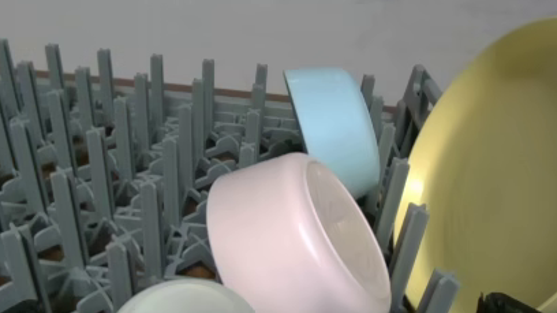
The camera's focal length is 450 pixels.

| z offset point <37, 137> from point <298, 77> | 0.107 m |
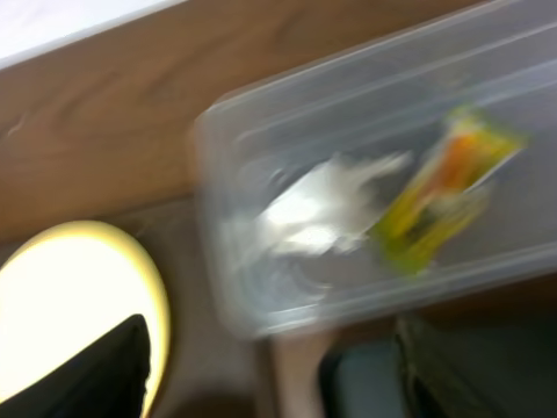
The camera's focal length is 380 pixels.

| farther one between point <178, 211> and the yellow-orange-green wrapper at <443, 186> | Point <178, 211> |
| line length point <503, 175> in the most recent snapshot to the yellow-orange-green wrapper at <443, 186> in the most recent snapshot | 0.052 m |
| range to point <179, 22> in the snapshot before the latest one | 0.570 m |
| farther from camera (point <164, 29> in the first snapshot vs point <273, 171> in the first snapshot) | Point <164, 29> in the first snapshot |
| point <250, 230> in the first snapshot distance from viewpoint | 0.204 m |
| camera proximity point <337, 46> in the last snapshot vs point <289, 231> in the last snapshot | Point <289, 231> in the last snapshot |
